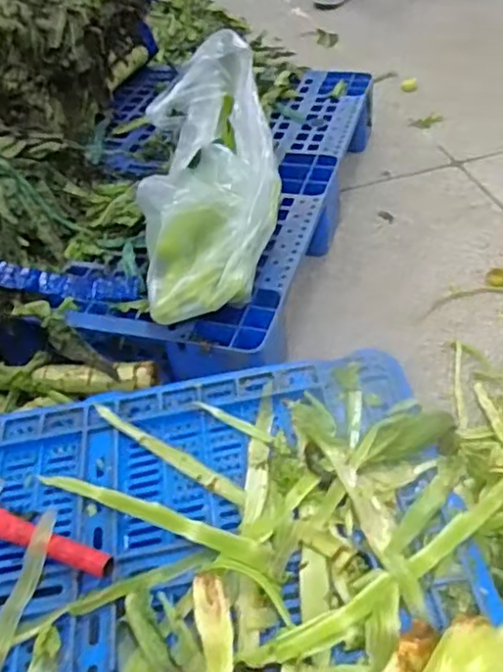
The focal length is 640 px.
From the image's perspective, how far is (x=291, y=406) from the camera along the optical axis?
61.1 cm

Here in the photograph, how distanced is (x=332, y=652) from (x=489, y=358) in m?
0.738

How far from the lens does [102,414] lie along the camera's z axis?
1.996ft

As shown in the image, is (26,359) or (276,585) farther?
(26,359)

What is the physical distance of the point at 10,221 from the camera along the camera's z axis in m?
1.113

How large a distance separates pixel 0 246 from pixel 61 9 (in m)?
0.604

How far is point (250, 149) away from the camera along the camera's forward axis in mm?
1068

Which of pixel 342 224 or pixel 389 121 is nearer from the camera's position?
pixel 342 224

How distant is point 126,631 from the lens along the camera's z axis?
0.479 meters

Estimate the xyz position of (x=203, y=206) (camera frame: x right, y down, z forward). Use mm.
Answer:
(-70, -189, 929)

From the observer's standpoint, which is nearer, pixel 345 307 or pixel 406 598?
pixel 406 598

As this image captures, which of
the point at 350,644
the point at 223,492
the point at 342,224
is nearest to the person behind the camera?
the point at 350,644

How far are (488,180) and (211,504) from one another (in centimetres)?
118.5

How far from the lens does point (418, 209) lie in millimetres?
1396

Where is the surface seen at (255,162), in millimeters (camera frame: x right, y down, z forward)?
(7, -289, 1060)

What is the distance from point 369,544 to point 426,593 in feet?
0.173

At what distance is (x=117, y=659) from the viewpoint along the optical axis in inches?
18.32

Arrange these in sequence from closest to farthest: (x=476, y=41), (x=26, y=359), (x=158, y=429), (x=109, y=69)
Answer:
1. (x=158, y=429)
2. (x=26, y=359)
3. (x=109, y=69)
4. (x=476, y=41)

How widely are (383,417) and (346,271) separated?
0.730 m

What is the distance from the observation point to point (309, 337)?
115.1 cm

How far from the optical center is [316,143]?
54.06 inches

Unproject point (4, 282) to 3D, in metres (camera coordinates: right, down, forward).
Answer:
(-0.406, -0.088, 1.064)

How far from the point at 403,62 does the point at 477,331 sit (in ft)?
3.808
